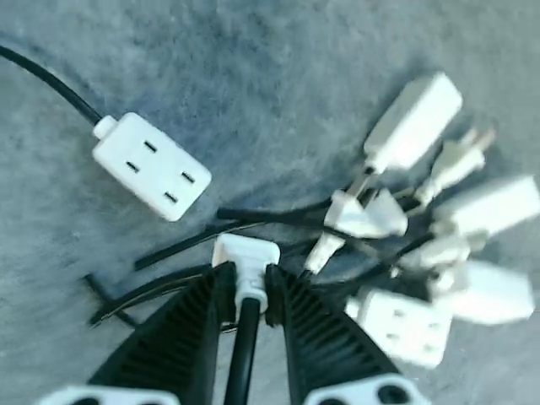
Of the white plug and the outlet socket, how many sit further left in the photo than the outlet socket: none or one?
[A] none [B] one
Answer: [A] none
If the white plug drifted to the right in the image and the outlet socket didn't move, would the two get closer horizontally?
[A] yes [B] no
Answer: [B] no
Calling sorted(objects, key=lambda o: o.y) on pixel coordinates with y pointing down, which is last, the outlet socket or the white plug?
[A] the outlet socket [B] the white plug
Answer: [B] the white plug
